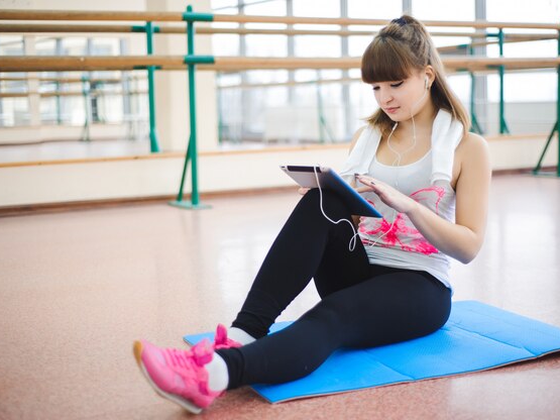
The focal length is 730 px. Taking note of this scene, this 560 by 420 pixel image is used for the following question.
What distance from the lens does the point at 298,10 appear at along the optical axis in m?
9.26

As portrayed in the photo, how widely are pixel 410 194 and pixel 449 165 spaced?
112 mm

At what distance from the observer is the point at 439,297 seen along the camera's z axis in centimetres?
154

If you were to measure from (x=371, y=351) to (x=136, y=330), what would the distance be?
1.95ft

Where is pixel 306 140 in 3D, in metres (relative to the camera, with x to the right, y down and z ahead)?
(0.32, -0.86, 9.03)

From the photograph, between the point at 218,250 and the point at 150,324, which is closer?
the point at 150,324

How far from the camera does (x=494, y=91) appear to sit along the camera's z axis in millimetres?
6839

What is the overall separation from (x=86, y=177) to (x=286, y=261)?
281cm

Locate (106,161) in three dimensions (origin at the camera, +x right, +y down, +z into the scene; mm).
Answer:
(-951, -268, 4010)

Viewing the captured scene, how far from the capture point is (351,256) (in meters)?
1.53

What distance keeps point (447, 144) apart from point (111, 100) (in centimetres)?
812

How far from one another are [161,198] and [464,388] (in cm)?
311

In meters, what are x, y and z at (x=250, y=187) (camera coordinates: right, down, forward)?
(-0.18, -0.14, 4.51)

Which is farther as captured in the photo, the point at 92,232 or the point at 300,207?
the point at 92,232

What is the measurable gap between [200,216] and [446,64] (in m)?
1.79

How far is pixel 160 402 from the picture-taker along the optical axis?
4.28 ft

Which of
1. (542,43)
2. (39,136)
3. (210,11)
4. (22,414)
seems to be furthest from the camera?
(39,136)

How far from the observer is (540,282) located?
7.13ft

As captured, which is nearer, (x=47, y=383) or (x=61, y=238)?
(x=47, y=383)

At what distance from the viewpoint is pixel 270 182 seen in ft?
15.0

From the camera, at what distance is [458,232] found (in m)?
1.43

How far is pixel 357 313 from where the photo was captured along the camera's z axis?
1.40 metres

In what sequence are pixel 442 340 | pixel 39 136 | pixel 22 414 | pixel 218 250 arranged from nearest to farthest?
pixel 22 414 < pixel 442 340 < pixel 218 250 < pixel 39 136
